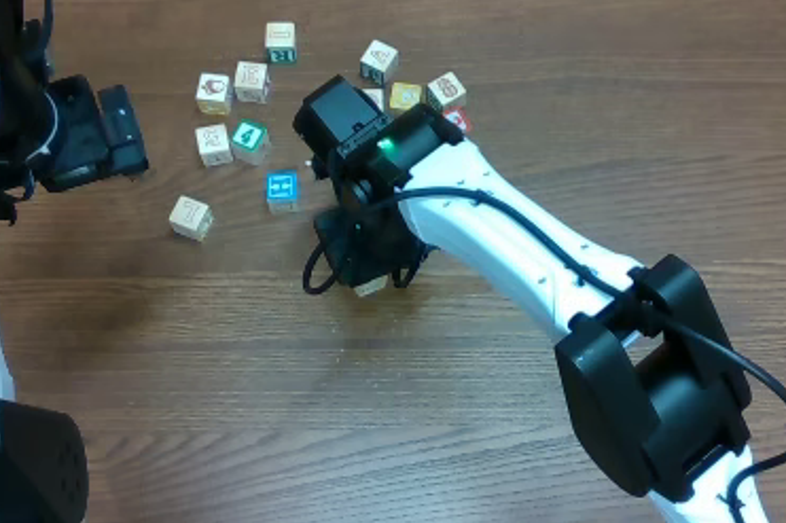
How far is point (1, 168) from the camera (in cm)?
63.3
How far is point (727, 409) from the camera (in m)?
0.571
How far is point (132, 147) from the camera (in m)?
0.670
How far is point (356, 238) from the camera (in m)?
0.810
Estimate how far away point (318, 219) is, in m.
0.835
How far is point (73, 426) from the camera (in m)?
0.531
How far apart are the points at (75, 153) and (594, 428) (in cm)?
38.2
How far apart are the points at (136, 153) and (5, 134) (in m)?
0.092
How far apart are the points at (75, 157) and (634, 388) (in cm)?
39.2
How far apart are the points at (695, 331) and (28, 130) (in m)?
0.420
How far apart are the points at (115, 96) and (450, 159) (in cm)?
24.6
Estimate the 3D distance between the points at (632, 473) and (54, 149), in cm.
42.0
